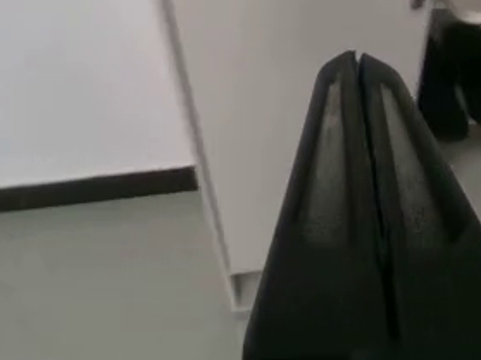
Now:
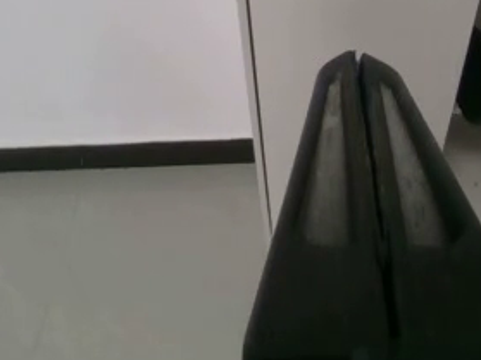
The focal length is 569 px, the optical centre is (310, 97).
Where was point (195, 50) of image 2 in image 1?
[135, 79]
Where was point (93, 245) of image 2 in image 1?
[39, 294]
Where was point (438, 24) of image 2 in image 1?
[387, 45]
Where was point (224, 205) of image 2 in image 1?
[180, 239]
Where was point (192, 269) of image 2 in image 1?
[148, 312]
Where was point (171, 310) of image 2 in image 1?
out of view
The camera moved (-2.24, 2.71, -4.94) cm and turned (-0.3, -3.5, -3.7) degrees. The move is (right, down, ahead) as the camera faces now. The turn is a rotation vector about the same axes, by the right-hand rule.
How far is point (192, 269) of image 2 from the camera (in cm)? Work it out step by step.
Same point in image 1: (148, 312)
Lens distortion: small
With the camera's turn undone = (148, 312) rotated by (0.3, 3.5, 3.7) degrees = (172, 296)
Shift in y = 296 − 269 = 27 px
Pixels from centre = 296 − 97 = 199 px
Depth = (focal length × move down − pixels from centre × move ahead) ÷ shift = (569 × 2.71 − 199 × (-4.94)) ÷ 27 = (1541.99 − (-983.06)) ÷ 27 = 2525.05 ÷ 27 = 93.5 cm
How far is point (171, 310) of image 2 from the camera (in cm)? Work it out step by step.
Same point in image 1: out of view, so can't triangulate
Depth by eye ≈ 90.1 cm
